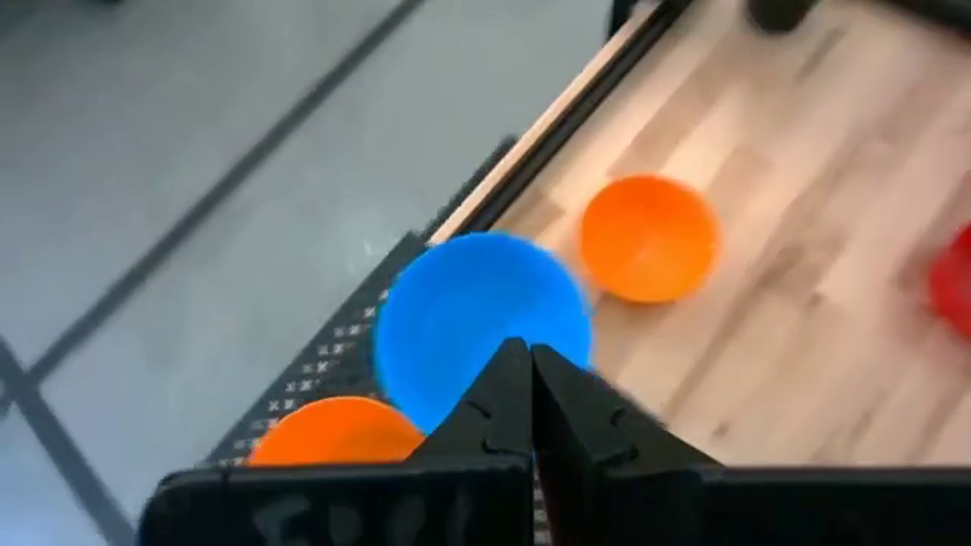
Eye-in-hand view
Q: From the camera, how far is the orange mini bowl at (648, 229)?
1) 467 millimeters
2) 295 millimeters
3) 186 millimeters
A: 1
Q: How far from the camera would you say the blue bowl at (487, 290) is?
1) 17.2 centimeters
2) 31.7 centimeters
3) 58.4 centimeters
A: 2
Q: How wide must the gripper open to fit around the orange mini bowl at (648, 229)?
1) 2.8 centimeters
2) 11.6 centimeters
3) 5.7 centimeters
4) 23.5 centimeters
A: 2
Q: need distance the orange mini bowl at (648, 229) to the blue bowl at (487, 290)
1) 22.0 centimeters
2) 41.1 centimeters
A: 1
